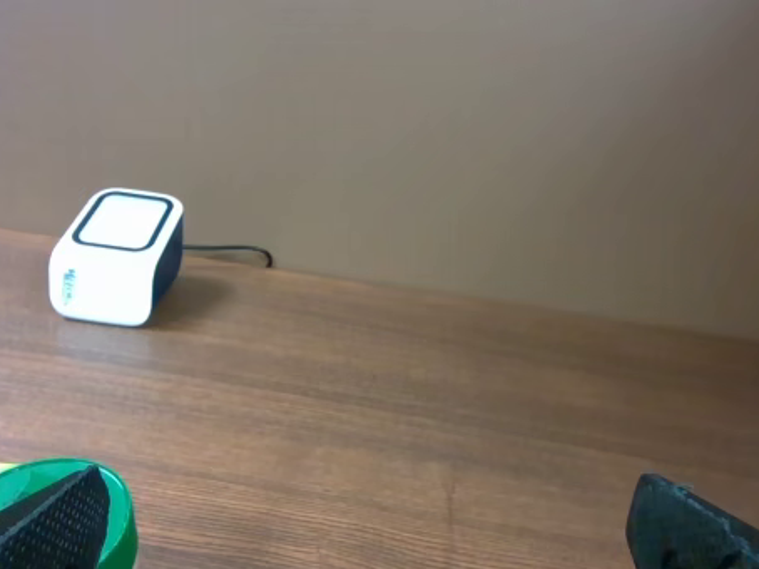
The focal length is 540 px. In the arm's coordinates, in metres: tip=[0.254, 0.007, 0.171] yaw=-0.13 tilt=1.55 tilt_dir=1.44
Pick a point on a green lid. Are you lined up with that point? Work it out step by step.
Green lid: pixel (14, 484)
Where the gripper would land if lowered straight down: below the picture
Error right in the picture ≈ -0.123 m
Error up in the picture ≈ 0.083 m
Picture right, in the arm's axes = (cos(yaw), sin(yaw)) = (cos(-0.13), sin(-0.13)) = (0.992, -0.130)
Picture up, in the arm's axes = (-sin(yaw), cos(yaw)) = (0.130, 0.992)
Move = error right * picture right + error up * picture up = -0.123 * (0.992, -0.130) + 0.083 * (0.130, 0.992) = (-0.111, 0.098) m
Target = tip + move = (0.254, 0.007) + (-0.111, 0.098) = (0.143, 0.105) m
Distance to move = sqrt((-0.111)^2 + 0.098^2) = 0.148 m
Lined up (within 0.02 m)? 0.148 >= 0.02, so no
